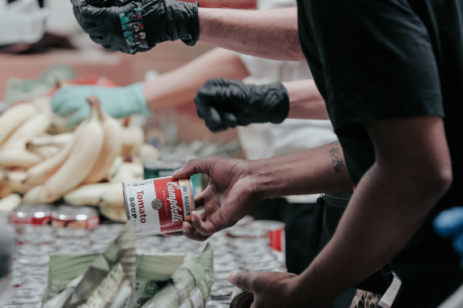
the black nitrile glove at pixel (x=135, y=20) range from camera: 1.75 metres
